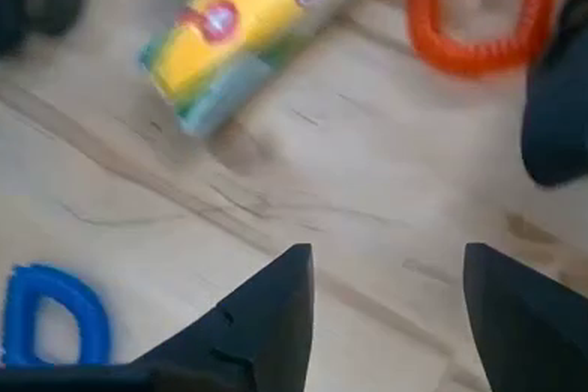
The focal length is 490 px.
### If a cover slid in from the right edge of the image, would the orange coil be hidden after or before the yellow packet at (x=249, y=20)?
Before.

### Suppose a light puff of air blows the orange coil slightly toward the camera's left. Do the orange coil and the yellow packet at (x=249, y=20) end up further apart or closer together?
Closer together.

